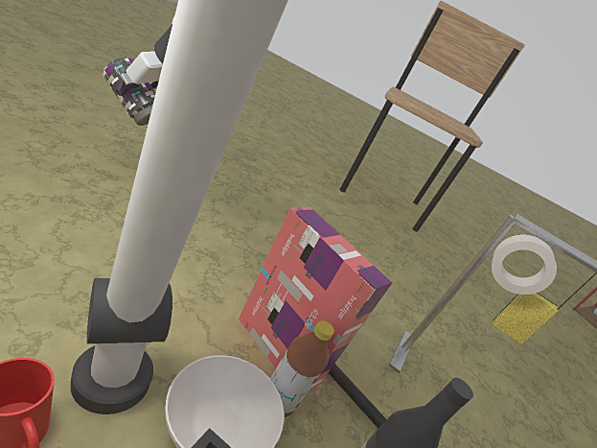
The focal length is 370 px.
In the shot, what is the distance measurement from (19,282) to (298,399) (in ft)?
1.765

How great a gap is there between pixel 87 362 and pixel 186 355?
16.7cm

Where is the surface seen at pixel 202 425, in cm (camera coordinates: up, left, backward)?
(-32.3, 15.3, -58.4)

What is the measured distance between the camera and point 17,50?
1.522m

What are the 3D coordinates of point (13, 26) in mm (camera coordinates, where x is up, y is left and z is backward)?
(857, 1240, -1719)

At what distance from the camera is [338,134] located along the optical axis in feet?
8.507

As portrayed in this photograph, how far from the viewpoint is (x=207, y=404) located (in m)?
0.616

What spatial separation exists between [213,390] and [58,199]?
1.986 ft

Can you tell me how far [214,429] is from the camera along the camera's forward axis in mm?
586

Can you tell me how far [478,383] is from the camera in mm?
960

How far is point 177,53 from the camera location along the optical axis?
267mm

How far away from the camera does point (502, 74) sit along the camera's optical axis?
1.699 m

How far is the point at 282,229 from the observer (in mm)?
693

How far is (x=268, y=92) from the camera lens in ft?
9.027

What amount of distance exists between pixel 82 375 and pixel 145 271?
268 mm

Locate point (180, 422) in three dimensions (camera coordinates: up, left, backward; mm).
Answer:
(-308, 182, -566)
